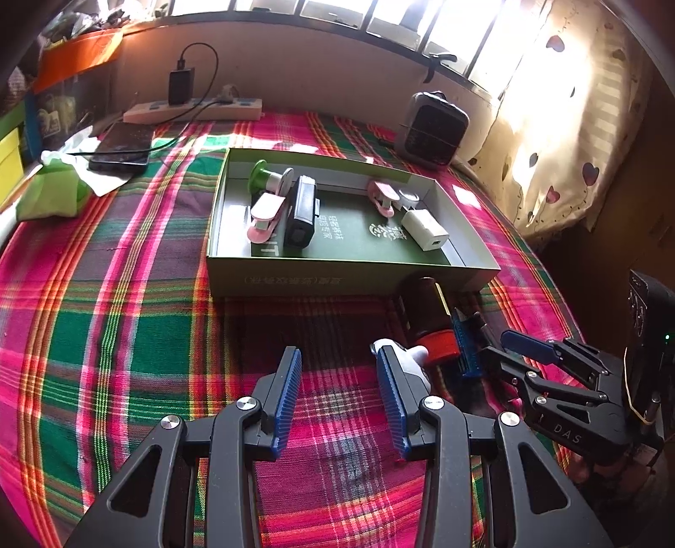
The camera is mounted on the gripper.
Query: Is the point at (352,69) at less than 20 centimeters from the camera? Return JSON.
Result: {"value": false}
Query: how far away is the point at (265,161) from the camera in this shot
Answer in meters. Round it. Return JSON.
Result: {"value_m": 0.21}
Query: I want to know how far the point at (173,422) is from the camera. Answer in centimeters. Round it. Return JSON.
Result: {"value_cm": 6}
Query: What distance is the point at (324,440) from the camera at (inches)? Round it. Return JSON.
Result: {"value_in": 5}
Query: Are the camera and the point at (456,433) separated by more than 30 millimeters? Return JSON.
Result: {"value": true}
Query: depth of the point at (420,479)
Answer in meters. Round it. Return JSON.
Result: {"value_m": 0.11}
